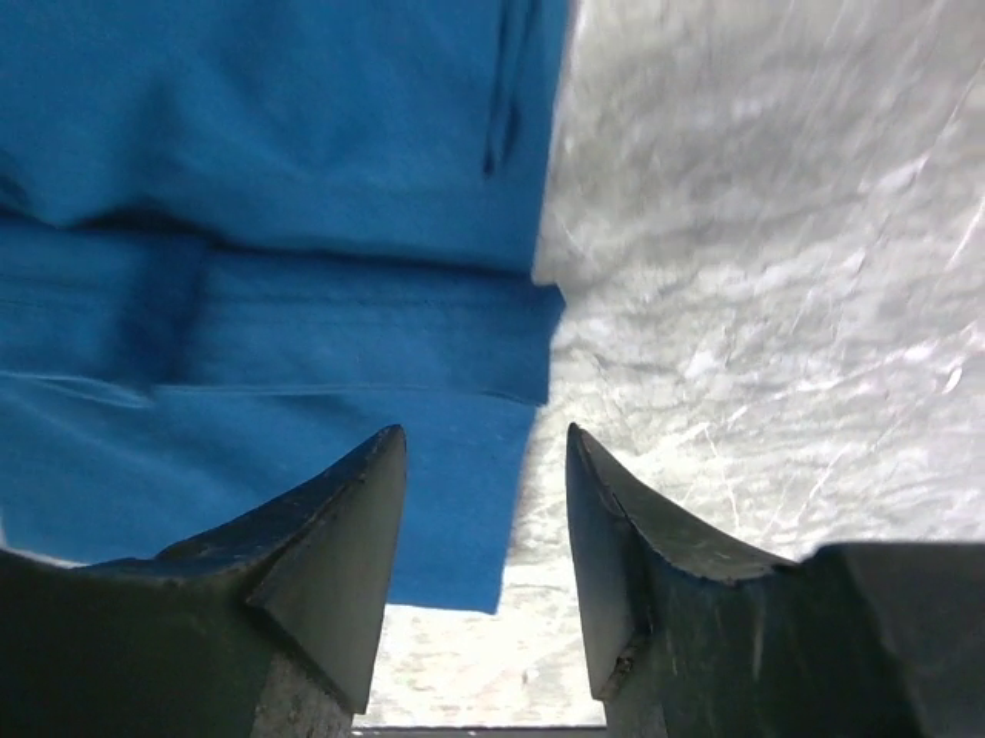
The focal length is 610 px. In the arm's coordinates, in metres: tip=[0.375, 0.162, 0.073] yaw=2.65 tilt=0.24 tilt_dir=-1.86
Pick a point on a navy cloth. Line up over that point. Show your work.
Navy cloth: pixel (271, 200)
Where the gripper would land: (493, 360)
Offset right in the picture: about -0.060 m
Offset up in the picture: about 0.043 m
Picture right, in the arm's axes = (cos(yaw), sin(yaw)) = (cos(2.65), sin(2.65)) = (-0.882, 0.472)
Picture up, in the arm's axes = (-sin(yaw), cos(yaw)) = (-0.472, -0.882)
Move = offset right * picture right + offset up * picture up = -0.060 * (-0.882, 0.472) + 0.043 * (-0.472, -0.882) = (0.033, -0.066) m
New position = tip + move = (0.375, 0.162) + (0.033, -0.066) = (0.408, 0.096) m
Distance to move = sqrt(0.033^2 + (-0.066)^2) = 0.074 m
Lined up already (within 0.02 m)? 0.074 >= 0.02, so no
